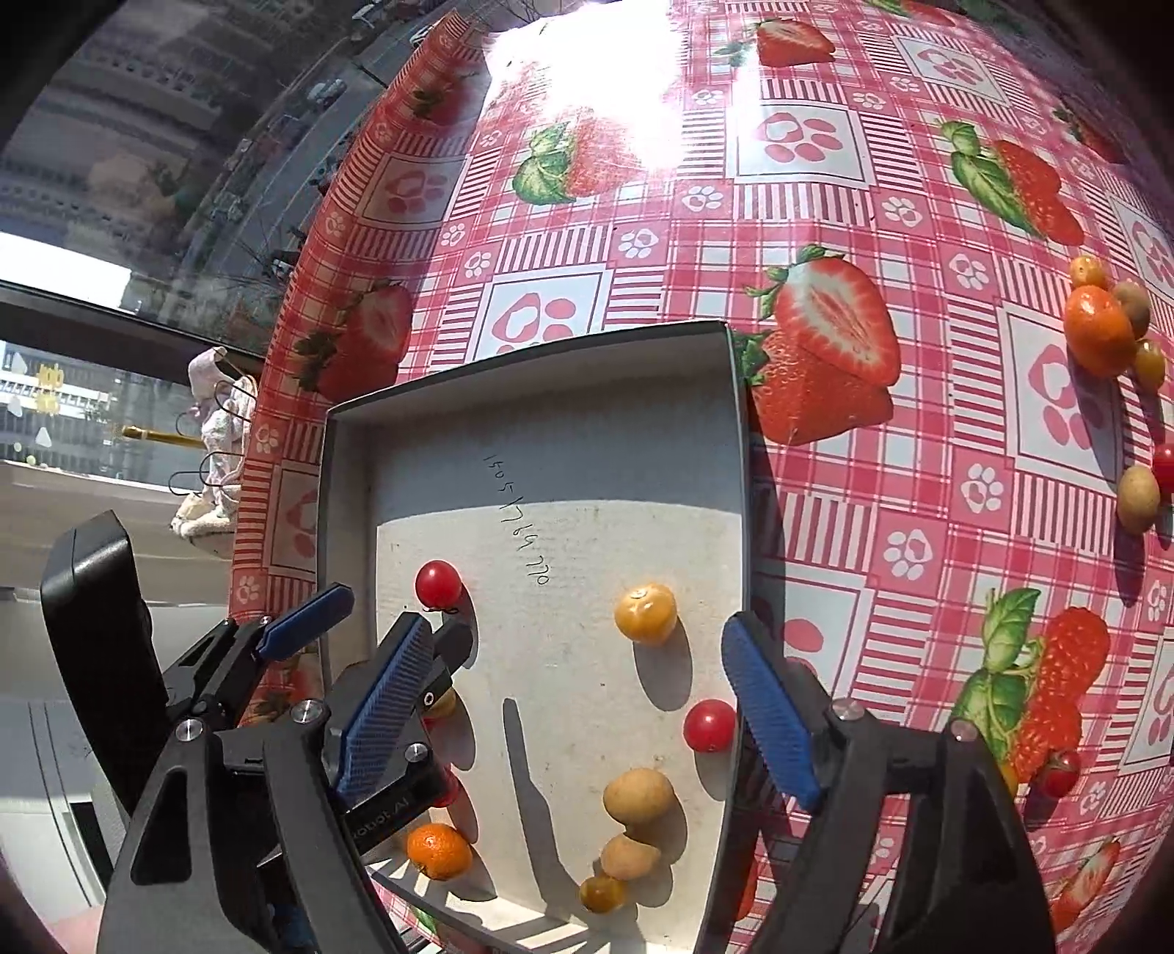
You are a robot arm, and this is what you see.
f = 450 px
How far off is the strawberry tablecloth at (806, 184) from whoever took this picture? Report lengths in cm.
15.0cm from the camera.

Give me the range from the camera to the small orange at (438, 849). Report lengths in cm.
Close to 17.7cm.

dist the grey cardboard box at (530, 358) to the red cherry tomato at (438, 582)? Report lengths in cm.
My estimate is 10.3cm.

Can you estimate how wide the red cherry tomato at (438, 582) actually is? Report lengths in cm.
About 2.3cm.

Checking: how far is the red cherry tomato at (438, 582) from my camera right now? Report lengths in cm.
Somewhere near 19.1cm.

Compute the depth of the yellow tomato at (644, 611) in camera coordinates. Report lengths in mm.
Approximately 153mm.

